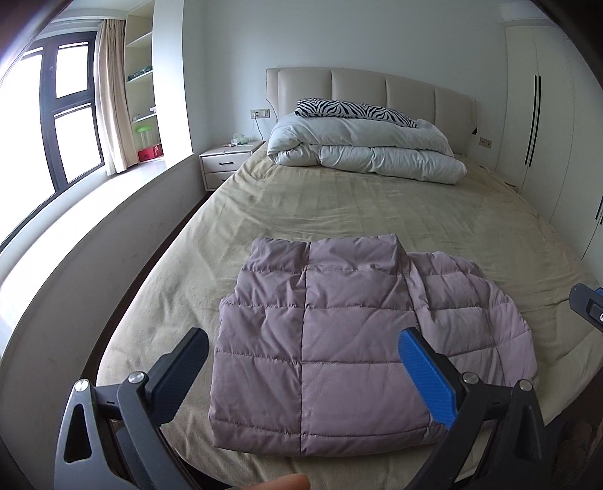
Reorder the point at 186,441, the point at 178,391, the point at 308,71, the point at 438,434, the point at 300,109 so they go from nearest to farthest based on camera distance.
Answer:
the point at 178,391 < the point at 438,434 < the point at 186,441 < the point at 300,109 < the point at 308,71

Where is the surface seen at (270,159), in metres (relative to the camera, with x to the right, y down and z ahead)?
(-0.150, -0.477, 1.015)

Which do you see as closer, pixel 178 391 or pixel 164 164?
pixel 178 391

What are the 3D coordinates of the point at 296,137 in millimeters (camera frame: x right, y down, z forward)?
(-26, -547, 920)

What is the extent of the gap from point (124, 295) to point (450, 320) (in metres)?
1.42

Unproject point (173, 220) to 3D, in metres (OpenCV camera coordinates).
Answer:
(-0.914, -0.279, 1.432)

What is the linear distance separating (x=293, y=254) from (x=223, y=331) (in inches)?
6.46

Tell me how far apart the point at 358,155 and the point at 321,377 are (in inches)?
37.33

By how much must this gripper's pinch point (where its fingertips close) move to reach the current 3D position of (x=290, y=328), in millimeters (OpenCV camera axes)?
(-14, 44, 128)

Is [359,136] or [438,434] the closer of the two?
[438,434]

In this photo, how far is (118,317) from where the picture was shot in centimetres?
90.3

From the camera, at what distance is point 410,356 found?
9.5 cm

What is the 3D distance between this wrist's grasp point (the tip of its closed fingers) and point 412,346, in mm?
64

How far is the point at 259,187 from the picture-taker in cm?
81.2

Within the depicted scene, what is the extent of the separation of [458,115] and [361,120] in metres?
1.36

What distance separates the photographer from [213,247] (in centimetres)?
53.1

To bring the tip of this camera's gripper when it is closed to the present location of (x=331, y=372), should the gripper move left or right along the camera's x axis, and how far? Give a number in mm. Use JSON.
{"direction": "right", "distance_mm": 31}

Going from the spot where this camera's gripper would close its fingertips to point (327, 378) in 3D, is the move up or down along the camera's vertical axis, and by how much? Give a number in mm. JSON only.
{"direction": "down", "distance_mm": 86}

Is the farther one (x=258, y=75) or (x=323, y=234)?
(x=258, y=75)

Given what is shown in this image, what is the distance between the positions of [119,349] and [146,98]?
7.205 ft

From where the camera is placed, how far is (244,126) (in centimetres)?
176.2

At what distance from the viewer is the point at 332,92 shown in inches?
56.03

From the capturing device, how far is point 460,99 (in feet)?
4.23

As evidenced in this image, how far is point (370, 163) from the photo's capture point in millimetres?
928

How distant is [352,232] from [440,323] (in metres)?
0.34

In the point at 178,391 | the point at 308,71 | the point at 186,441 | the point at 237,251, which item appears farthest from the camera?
the point at 308,71

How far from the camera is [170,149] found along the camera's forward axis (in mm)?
1562
